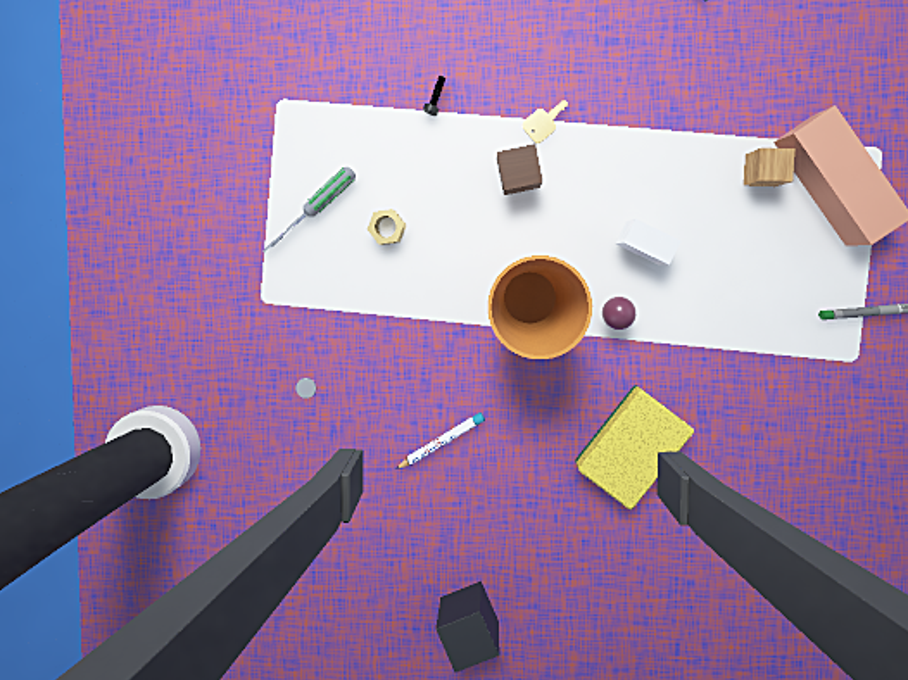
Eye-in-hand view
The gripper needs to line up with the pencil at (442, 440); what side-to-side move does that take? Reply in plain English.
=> Best guess: 0.038 m to the left.
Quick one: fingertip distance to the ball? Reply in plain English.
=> About 0.357 m.
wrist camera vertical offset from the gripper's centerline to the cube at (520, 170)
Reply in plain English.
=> 0.133 m up.
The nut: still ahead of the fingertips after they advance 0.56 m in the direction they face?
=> no
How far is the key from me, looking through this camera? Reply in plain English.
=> Estimated at 0.489 m.
